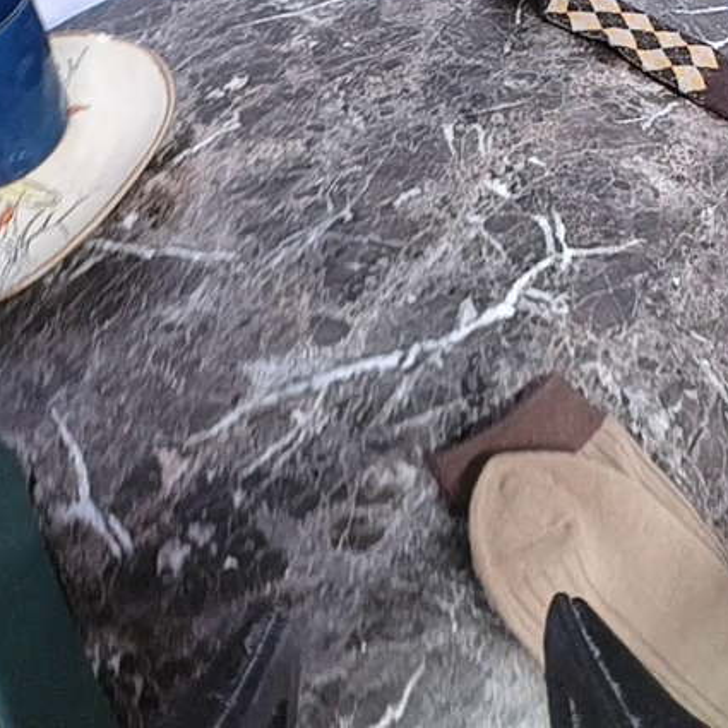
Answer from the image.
end effector to the ribbed tan fabric near (x=596, y=526) axial (cm): 9
the ribbed tan fabric near (x=596, y=526) left or right of hand: right
